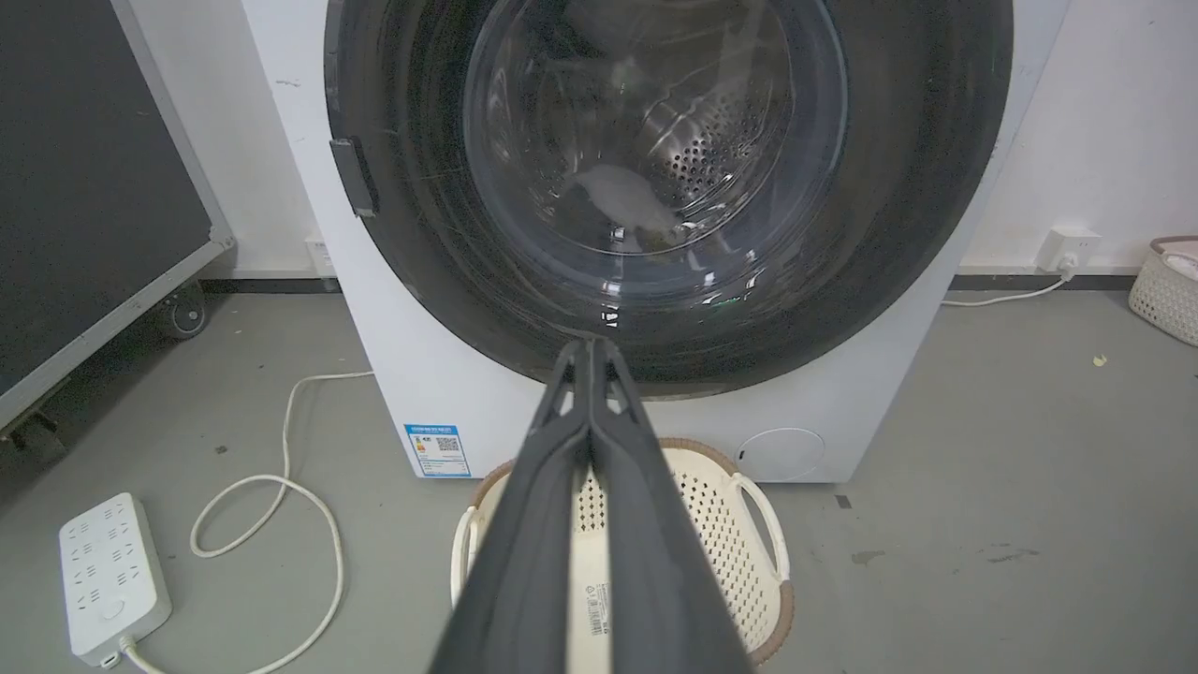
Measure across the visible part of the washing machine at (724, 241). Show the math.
Actual size ~ 60.8 cm
Endpoints: (325, 241), (967, 241)
Size in pixels = 967 - 325 = 642 px
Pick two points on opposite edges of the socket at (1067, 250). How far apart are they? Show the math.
Actual size ~ 11.2 cm
Endpoints: (1056, 273), (1079, 226)
Size in pixels = sqrt((1079 - 1056)**2 + (273 - 226)**2) = 52 px
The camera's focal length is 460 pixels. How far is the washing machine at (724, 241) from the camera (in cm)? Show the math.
Distance from the camera = focal length * actual size / size in pixels = 460 * 60.8 / 642 = 43.6 cm
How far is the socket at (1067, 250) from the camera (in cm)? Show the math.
Distance from the camera = focal length * actual size / size in pixels = 460 * 11.2 / 52 = 99.1 cm
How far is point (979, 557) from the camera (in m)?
0.571
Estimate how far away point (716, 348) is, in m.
0.450
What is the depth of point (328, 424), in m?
0.794
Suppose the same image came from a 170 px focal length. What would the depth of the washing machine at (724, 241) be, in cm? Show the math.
Distance from the camera = focal length * actual size / size in pixels = 170 * 60.8 / 642 = 16.1 cm
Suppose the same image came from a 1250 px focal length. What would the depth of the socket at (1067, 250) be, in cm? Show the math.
Distance from the camera = focal length * actual size / size in pixels = 1250 * 11.2 / 52 = 269.2 cm
